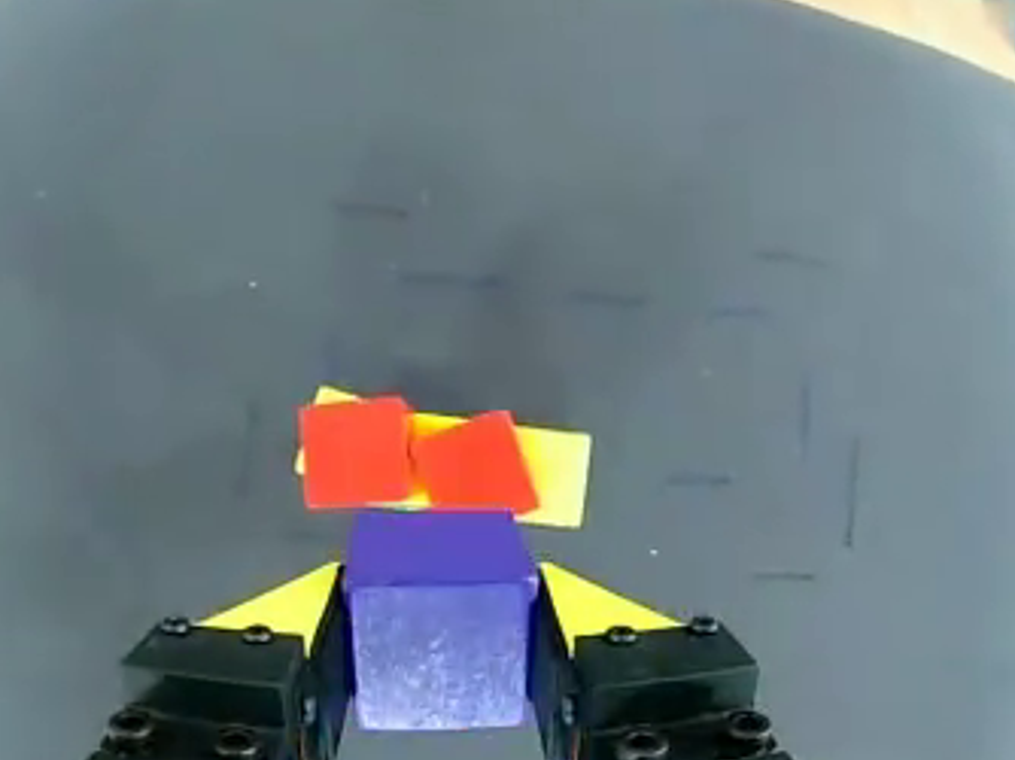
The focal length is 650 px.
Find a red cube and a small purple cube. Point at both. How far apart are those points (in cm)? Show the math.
Red cube: at (354, 445), depth ~ 17.4 cm
Small purple cube: at (439, 588), depth ~ 9.5 cm
Offset across the image ~ 2.8 cm
Depth offset = 17.4 - 9.5 = 7.9 cm
Distance = sqrt(offset across the image**2 + depth offset**2) = sqrt(2.8**2 + 7.9**2) = 8.4 cm
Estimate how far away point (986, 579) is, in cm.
25.6
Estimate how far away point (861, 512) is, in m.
0.270
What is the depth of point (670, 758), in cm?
6.2
